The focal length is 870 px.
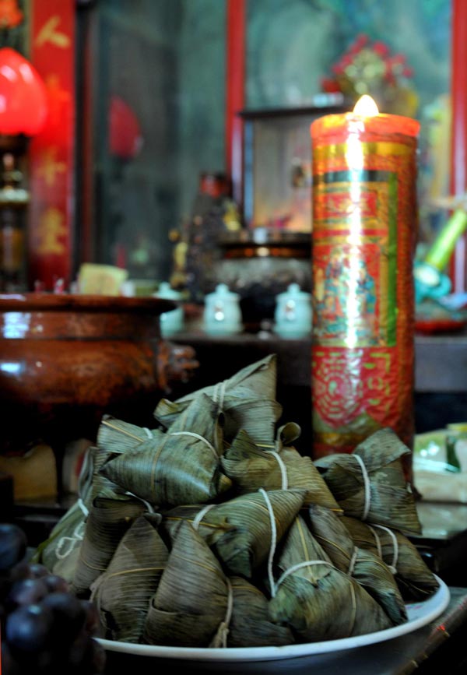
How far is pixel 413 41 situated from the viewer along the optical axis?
21.1 feet

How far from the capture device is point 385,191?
127 centimetres

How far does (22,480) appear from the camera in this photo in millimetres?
1437

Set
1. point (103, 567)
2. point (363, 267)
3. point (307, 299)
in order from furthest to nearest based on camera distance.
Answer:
1. point (307, 299)
2. point (363, 267)
3. point (103, 567)

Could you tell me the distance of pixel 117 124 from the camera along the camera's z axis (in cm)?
711

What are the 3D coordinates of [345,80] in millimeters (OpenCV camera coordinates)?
(811, -1866, 6352)

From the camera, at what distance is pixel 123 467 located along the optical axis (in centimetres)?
80

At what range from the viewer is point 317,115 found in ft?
20.6

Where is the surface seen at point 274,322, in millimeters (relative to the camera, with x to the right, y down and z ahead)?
(145, -52, 3100)

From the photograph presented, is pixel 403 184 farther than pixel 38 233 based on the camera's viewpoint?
No

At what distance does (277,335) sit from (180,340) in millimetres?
287

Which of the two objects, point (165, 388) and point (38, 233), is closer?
point (165, 388)

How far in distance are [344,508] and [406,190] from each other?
571mm

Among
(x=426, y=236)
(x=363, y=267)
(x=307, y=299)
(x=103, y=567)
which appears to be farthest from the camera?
(x=426, y=236)

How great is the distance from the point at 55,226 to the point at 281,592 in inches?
250

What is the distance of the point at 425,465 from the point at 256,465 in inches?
29.4

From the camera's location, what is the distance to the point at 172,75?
24.0ft

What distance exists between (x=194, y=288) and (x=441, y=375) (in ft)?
5.14

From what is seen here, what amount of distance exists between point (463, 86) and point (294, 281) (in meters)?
3.81

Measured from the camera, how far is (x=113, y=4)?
23.1 ft

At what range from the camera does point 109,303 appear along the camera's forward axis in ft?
4.53

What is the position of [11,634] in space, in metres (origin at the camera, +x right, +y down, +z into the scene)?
(-0.14, 0.18, 0.54)

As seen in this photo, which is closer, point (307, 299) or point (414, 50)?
point (307, 299)
